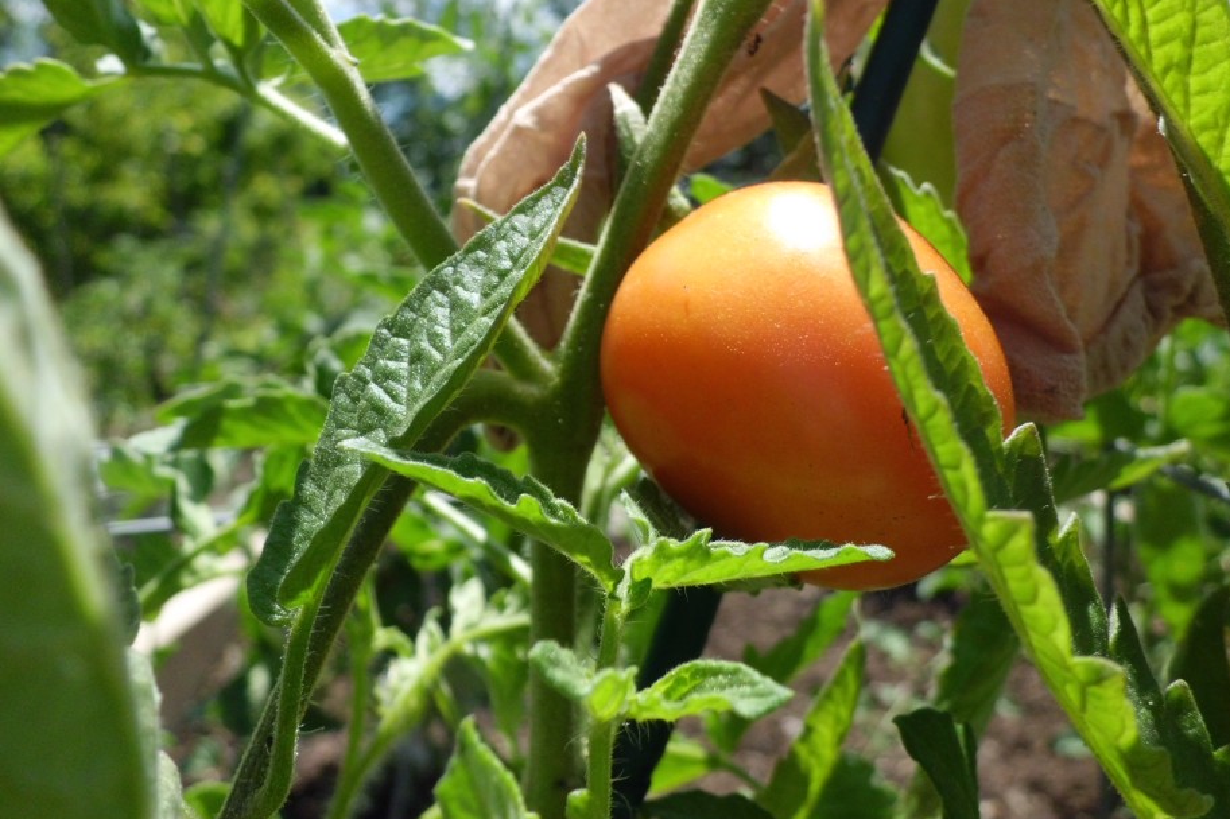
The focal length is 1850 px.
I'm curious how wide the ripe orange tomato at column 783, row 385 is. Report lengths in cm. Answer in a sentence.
The ripe orange tomato at column 783, row 385 measures 6.3 cm across.
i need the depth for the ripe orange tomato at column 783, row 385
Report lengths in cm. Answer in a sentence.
The camera sees the ripe orange tomato at column 783, row 385 at a depth of 26.8 cm.
